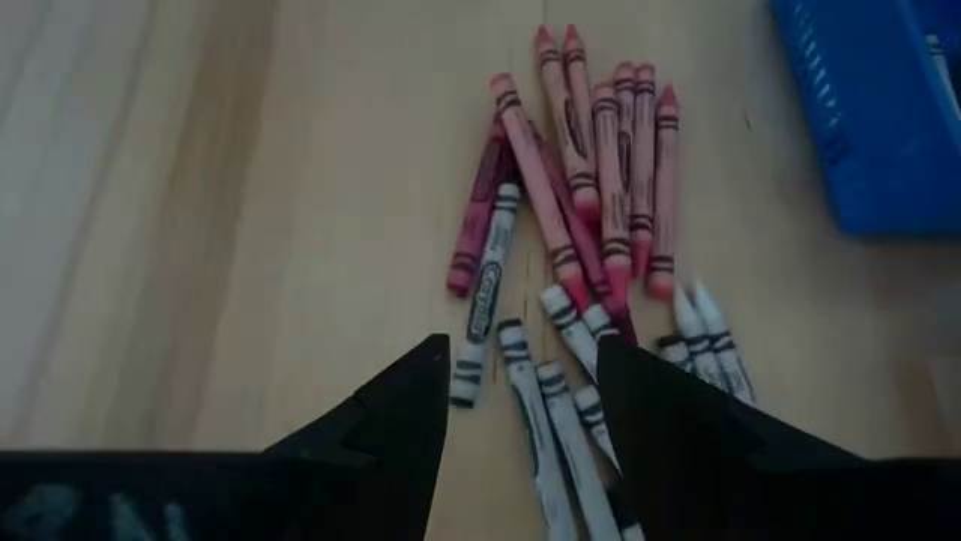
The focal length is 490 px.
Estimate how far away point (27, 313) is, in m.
0.155
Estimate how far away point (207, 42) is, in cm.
19.4
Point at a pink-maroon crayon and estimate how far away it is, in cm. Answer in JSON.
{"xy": [499, 157], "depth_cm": 18.0}
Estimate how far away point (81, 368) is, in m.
0.151
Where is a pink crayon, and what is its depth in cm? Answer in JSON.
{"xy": [565, 263], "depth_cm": 16.8}
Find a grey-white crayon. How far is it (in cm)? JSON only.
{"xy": [472, 358], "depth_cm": 15.6}
